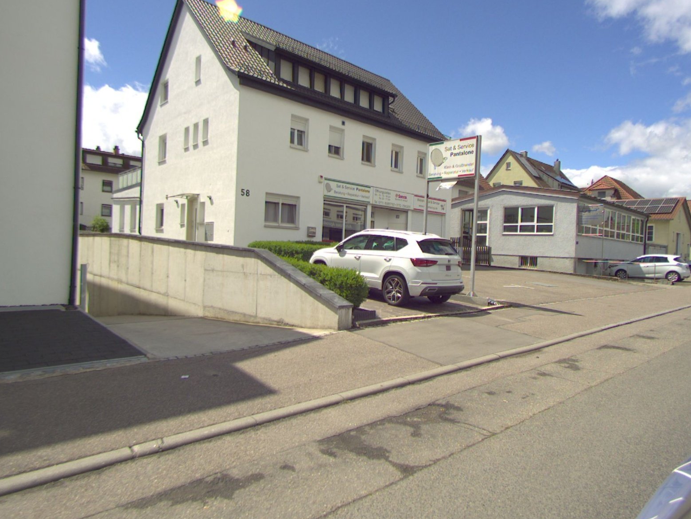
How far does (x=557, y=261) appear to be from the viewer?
26.6 meters

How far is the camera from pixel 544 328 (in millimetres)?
8529

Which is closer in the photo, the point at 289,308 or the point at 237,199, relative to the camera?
the point at 289,308

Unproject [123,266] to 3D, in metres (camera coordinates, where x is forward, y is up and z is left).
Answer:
(16.67, -0.27, 8.53)

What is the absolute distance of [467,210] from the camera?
33.9 meters

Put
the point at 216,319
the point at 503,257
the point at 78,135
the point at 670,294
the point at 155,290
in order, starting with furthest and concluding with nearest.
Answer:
the point at 503,257 → the point at 670,294 → the point at 155,290 → the point at 216,319 → the point at 78,135

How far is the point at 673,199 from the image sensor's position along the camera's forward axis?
40005 millimetres

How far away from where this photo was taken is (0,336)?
6063 mm

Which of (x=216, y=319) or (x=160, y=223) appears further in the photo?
(x=160, y=223)

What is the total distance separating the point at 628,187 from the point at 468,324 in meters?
63.4

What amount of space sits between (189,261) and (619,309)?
37.7 feet

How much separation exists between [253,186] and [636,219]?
32490 millimetres

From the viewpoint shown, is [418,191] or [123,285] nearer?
[123,285]

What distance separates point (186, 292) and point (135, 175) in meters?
18.1

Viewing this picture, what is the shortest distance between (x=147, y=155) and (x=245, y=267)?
58.9 feet

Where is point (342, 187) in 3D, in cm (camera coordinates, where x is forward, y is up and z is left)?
(2027, 319, 15)

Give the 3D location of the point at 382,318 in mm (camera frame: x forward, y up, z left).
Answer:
(8121, -1035, -678)

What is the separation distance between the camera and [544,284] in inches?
638

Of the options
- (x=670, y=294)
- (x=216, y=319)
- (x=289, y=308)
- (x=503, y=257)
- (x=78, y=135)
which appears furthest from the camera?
(x=503, y=257)

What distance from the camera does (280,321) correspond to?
28.6 feet

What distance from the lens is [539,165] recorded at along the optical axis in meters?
51.6

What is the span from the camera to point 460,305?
1028 centimetres

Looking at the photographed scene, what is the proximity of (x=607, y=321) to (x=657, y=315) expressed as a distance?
2734 millimetres
